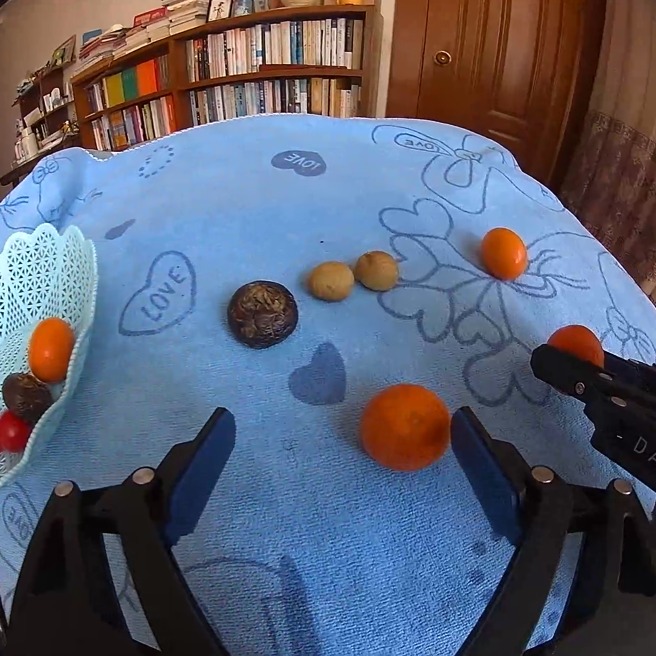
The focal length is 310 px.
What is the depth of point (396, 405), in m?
0.122
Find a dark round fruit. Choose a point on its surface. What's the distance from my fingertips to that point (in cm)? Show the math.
Where the fingertips would meet: pixel (339, 410), depth ≈ 13.1 cm
Dark round fruit: pixel (263, 313), depth ≈ 16.2 cm
Ahead = object depth − fingertip depth = 16.2 − 13.1 = 3.1 cm
Right of the fingertips ≈ -4.1 cm
Down from the fingertips ≈ -4.3 cm
Total distance = √(ahead² + right² + down²) = √(3.1² + (-4.1)² + (-4.3)²) = 6.7 cm
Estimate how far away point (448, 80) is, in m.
0.893
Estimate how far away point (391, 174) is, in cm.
31.7
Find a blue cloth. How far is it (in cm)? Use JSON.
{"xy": [314, 549], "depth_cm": 10.6}
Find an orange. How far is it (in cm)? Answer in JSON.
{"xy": [404, 423], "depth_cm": 11.7}
